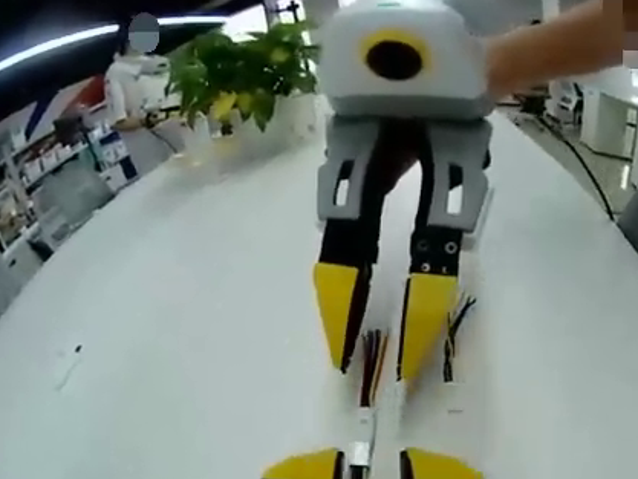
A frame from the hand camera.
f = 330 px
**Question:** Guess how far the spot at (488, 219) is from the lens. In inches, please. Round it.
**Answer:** It's roughly 12 in from the lens.

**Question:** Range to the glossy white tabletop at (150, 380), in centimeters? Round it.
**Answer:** The camera is 22 cm from the glossy white tabletop at (150, 380).

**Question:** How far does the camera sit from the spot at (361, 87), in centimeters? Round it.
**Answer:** Maybe 13 cm.

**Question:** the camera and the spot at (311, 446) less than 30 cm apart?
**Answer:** yes

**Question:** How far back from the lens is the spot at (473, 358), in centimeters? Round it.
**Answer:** That's 17 cm.

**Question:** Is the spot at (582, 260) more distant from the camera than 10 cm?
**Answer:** yes

